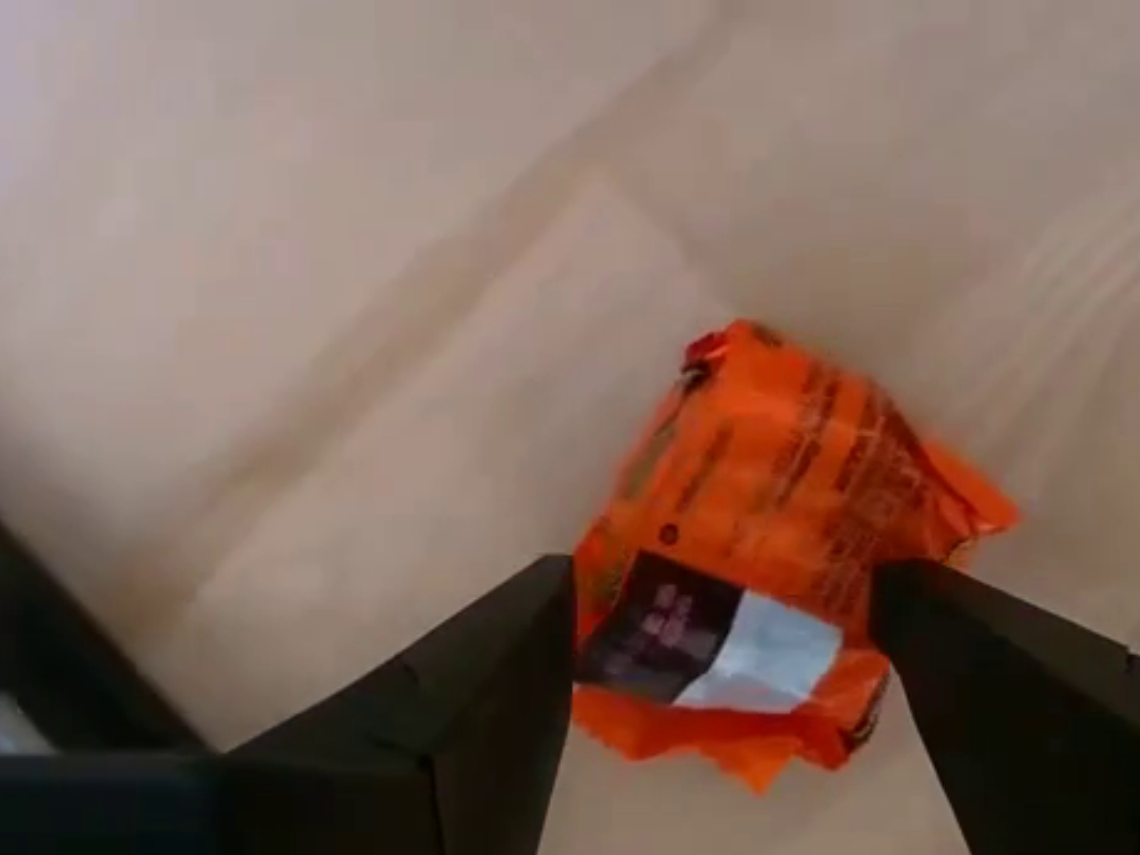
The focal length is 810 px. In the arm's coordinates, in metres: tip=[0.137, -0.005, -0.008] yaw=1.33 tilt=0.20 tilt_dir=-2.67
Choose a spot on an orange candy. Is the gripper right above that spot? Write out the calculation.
Orange candy: pixel (781, 536)
Where the gripper would land: (733, 593)
Offset right in the picture ≈ 0.005 m
Offset up in the picture ≈ 0.012 m
Picture right, in the arm's axes = (cos(yaw), sin(yaw)) = (cos(1.33), sin(1.33)) = (0.238, 0.971)
Picture up, in the arm's axes = (-sin(yaw), cos(yaw)) = (-0.971, 0.238)
Move = offset right × picture right + offset up × picture up = 0.005 × (0.238, 0.971) + 0.012 × (-0.971, 0.238) = (-0.010, 0.008) m
Goal = tip + move = (0.137, -0.005) + (-0.010, 0.008) = (0.127, 0.003) m
Length of the move = √((-0.010)² + 0.008²) = 0.013 m
Lined up (within 0.02 m)? 0.013 < 0.02, so yes
